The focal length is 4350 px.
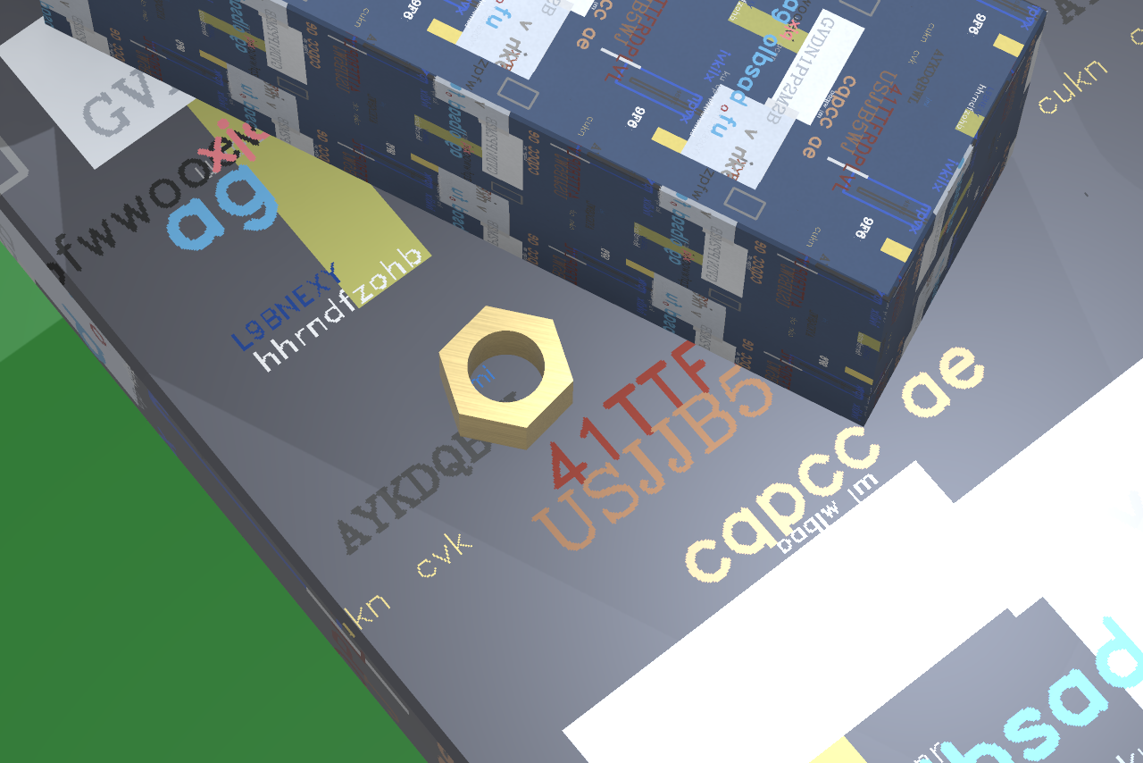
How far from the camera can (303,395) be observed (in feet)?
3.102

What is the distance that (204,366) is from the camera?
3.110ft

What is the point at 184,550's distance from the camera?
1713 millimetres

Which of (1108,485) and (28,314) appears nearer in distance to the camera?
(1108,485)

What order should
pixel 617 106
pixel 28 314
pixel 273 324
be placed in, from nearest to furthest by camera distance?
1. pixel 617 106
2. pixel 273 324
3. pixel 28 314

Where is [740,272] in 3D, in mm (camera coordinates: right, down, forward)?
(35, -23, 903)

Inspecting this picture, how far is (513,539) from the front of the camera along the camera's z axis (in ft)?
3.064

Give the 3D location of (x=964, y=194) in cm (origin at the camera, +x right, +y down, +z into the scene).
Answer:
(8.3, -3.9, 91.7)

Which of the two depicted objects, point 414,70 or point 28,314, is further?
point 28,314

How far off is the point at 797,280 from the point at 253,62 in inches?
5.20

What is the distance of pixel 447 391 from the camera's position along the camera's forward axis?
0.940 meters

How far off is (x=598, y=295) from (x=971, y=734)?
4.99 inches

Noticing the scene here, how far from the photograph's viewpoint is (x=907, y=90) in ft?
2.937

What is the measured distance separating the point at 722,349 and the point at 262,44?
0.120 m

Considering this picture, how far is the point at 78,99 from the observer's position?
3.187ft

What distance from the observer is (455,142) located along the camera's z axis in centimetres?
91.9

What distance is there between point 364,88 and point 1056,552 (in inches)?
7.02

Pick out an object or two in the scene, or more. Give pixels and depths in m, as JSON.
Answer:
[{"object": "nut", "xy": [505, 339], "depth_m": 0.942}]
